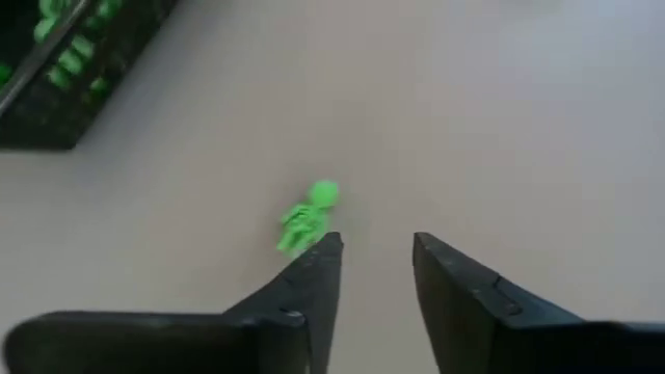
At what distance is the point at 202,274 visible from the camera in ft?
0.487

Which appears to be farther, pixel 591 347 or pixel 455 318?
pixel 455 318

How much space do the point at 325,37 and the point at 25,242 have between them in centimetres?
16.5

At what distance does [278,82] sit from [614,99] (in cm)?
18.3

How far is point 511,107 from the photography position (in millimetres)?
177

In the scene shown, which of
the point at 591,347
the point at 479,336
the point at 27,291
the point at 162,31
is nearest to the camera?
the point at 591,347

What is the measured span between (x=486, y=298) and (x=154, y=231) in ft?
0.455

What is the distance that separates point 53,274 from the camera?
0.465 ft

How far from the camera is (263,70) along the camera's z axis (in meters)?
0.165

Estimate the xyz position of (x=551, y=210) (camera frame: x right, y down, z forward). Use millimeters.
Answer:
(109, 10, 169)

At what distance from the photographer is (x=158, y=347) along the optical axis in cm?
3.7

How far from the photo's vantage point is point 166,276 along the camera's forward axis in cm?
14.7

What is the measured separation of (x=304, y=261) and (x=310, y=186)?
80 millimetres

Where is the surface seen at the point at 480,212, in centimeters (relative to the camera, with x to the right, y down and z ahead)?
(7.1, 1.1, 16.4)

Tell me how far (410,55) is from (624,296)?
0.162 m

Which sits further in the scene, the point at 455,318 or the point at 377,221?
the point at 377,221

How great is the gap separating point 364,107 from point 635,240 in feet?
0.510

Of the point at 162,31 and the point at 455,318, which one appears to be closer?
the point at 455,318

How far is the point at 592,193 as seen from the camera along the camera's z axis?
17.3 centimetres

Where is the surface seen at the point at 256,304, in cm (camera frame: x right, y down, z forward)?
(-1.5, 2.1, 6.2)

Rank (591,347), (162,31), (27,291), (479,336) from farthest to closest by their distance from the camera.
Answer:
(162,31) → (27,291) → (479,336) → (591,347)

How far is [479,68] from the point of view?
17.8cm

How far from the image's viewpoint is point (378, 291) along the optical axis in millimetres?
154
